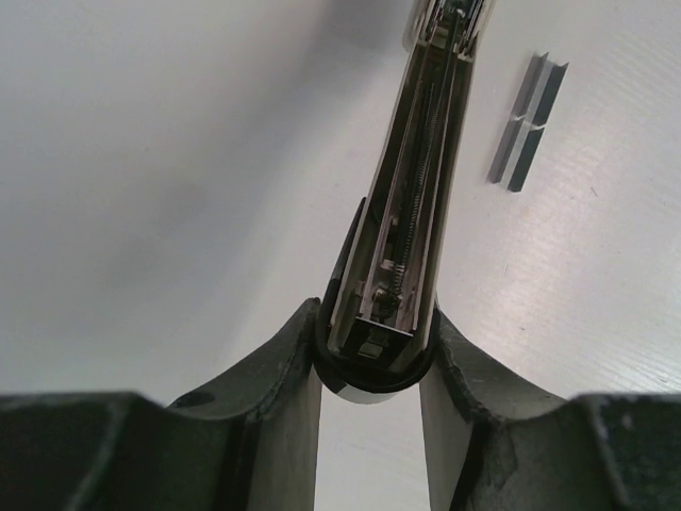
Pixel [493, 230] has a depth from the camera of 235 millimeters.
Pixel [593, 276] sits 241 millimeters from the camera.
The estimated depth of pixel [234, 191] from the camera is 223 millimeters.
The photo places pixel [582, 462] at a depth of 38 millimeters.
